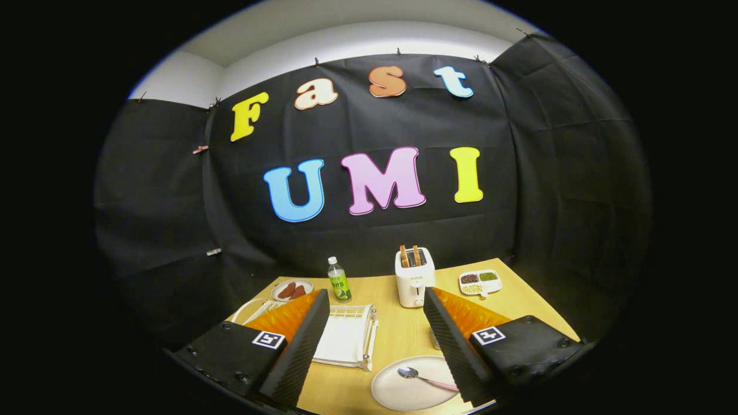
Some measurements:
Query: How far does the camera sit from the white toaster at column 414, row 277, in cm? Round it.
Result: 52 centimeters
Query: The wooden table at column 402, row 336 and the bottle at column 338, row 280: which one is nearer to the camera?
Result: the wooden table
Query: How far is it from the spot at column 403, row 212 over to the divided tray at column 480, row 282, in cm? Round it.
Result: 48 centimeters
Query: the divided tray at column 480, row 282 further from lens than the small dish at column 292, row 289
True or false?
Result: false
Query: Which is at less depth: the spot at column 403, row 212 or the spot at column 358, row 314?
Result: the spot at column 358, row 314
